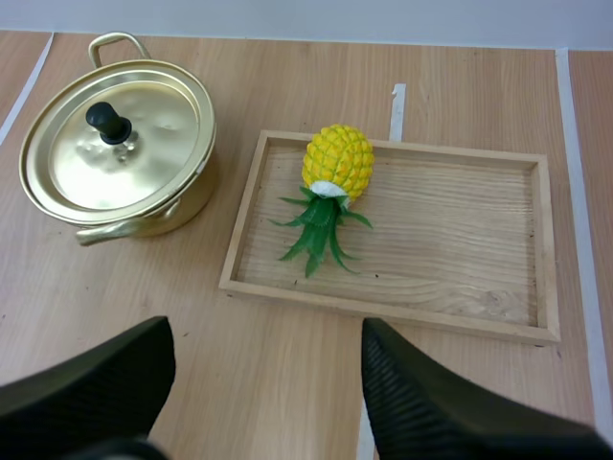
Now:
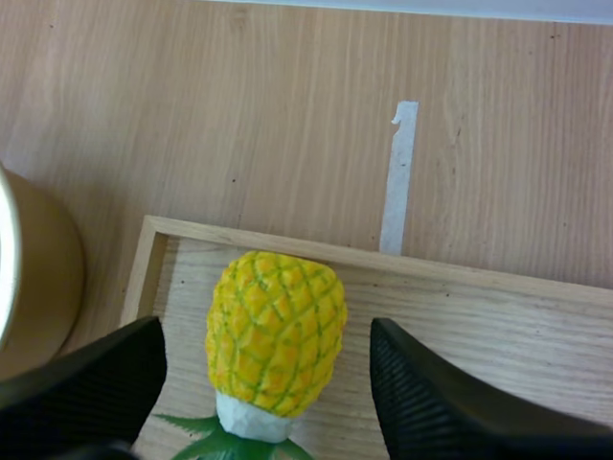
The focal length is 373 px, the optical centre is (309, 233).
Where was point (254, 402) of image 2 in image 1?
[332, 181]
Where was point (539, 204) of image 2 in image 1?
[474, 128]
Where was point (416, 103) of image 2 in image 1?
[404, 84]
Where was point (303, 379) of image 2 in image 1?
[355, 171]
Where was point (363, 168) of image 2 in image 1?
[377, 114]
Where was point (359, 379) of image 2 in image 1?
[380, 209]
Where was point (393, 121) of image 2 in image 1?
[392, 93]
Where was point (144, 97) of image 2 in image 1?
[252, 85]
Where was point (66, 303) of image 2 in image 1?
[213, 175]
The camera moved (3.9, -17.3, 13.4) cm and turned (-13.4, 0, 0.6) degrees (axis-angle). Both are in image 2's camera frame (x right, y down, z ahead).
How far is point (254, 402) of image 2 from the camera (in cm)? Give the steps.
In image 1: (332, 181)
Lens distortion: small
Without the rotation = (332, 181) rotated by (13.4, 0, -0.6) degrees = (332, 87)
Disparity in y = 87 − 402 = -315 px
Pixels from centre = 87 − 233 = -146 px
Depth = (focal length × move down − pixels from centre × move ahead) / disparity = (373 × (-17.3) − (-146) × 13.4) / (-315) = (-6452.9 − (-1956.4)) / (-315) = -4496.5 / (-315) = 14.3 cm
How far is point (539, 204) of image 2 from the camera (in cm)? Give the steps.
In image 1: (474, 128)
Lens distortion: small
Without the rotation = (474, 128) rotated by (13.4, 0, -0.6) degrees = (489, 23)
Disparity in y = 23 − 204 = -181 px
Pixels from centre = 23 − 233 = -210 px
Depth = (focal length × move down − pixels from centre × move ahead) / disparity = (373 × (-17.3) − (-210) × 13.4) / (-181) = (-6452.9 − (-2814)) / (-181) = -3638.9 / (-181) = 20.1 cm
